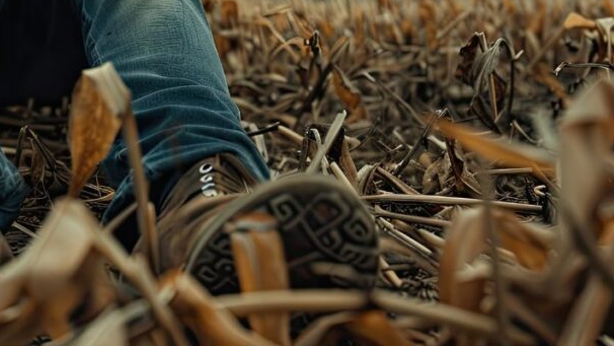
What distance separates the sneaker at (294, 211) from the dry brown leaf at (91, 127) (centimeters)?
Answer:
19
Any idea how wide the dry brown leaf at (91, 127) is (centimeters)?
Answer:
4
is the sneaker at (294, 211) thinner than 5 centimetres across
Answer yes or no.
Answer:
no
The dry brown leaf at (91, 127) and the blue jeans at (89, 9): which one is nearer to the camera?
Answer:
dry brown leaf
